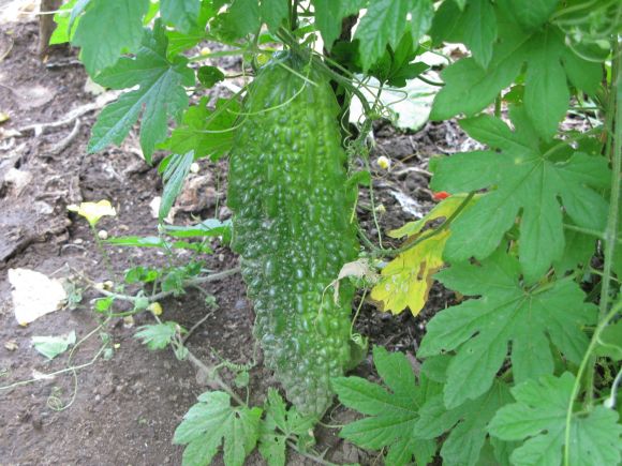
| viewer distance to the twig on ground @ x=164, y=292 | 36.0 inches |
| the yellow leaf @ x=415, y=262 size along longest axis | 3.9 inches |
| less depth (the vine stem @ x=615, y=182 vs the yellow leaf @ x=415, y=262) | the vine stem |
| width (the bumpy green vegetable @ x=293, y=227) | 3.2 inches |
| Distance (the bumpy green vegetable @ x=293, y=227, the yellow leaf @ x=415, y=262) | 4.3 inches |
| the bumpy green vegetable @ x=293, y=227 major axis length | 9.7 inches |
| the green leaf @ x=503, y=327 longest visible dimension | 4.3 inches |
